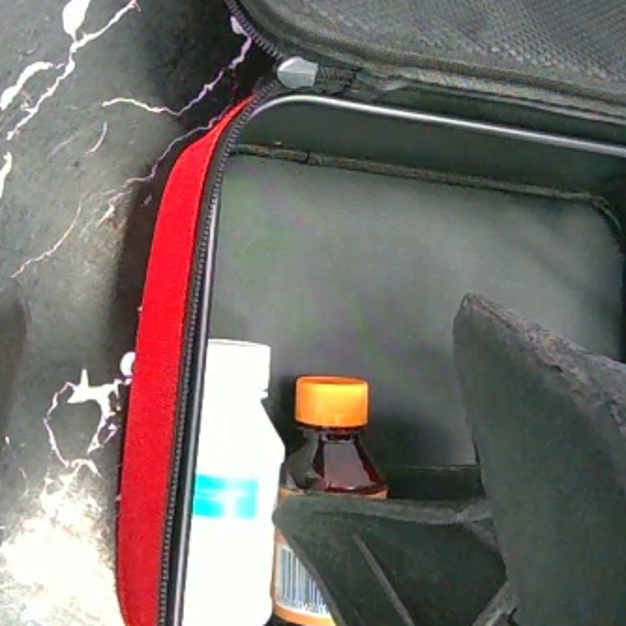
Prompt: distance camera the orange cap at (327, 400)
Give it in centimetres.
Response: 28.1

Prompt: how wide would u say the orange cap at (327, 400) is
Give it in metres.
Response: 0.018

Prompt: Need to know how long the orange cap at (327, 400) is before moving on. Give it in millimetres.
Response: 28

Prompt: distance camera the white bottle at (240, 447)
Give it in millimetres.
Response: 263

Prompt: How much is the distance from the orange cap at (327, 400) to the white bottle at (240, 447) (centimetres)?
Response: 3.9

